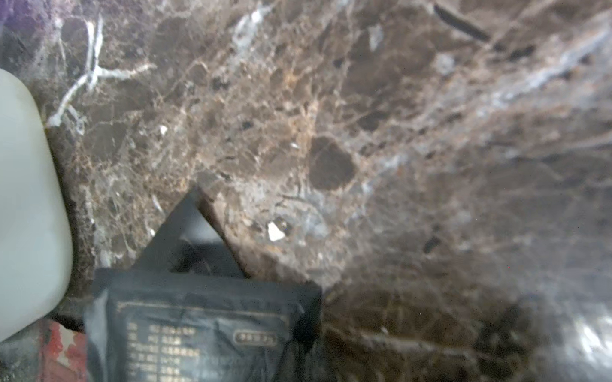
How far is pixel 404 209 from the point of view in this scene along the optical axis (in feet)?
0.27

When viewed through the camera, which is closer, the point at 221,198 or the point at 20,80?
the point at 221,198

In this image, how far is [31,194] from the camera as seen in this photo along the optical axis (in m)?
0.14

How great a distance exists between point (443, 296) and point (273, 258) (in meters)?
0.06

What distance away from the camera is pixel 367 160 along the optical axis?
87 millimetres

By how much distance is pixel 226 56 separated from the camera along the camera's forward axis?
108mm

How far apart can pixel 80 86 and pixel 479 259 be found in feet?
0.64

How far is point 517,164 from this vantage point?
7.1cm

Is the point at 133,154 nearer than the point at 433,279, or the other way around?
the point at 433,279

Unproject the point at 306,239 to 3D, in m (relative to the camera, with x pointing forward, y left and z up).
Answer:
(0.098, 0.000, -0.015)

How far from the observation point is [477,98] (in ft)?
0.24

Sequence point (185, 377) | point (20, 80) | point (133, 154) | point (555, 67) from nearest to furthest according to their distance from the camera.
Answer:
point (555, 67) < point (185, 377) < point (133, 154) < point (20, 80)

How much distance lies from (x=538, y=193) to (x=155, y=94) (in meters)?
0.14

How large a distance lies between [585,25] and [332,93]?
2.34 inches

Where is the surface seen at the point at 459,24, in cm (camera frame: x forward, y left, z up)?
(7.4, -3.9, 4.0)

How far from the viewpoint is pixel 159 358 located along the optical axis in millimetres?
87

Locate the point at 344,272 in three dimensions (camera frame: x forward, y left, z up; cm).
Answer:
(9.3, -1.2, -2.4)

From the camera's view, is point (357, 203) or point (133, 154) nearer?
point (357, 203)

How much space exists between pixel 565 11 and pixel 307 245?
0.283 feet

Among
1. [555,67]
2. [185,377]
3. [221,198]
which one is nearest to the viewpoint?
[555,67]

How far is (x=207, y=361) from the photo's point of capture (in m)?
0.09

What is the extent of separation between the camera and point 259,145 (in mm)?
104

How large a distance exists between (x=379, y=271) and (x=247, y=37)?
0.09 m
